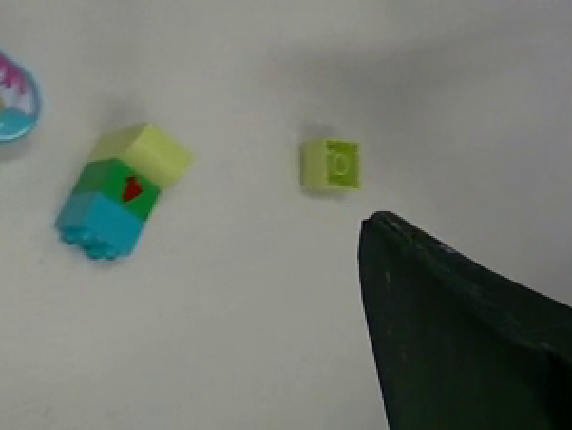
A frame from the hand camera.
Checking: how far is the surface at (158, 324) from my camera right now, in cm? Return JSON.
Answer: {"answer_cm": 40.6}
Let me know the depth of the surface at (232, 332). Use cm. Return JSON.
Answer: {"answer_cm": 44.0}
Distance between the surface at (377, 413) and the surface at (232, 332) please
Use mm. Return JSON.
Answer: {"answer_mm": 133}
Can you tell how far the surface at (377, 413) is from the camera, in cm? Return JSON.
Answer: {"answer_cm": 51.8}
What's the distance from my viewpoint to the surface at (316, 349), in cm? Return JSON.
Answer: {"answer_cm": 48.3}
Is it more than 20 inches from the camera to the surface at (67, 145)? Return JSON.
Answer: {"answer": false}
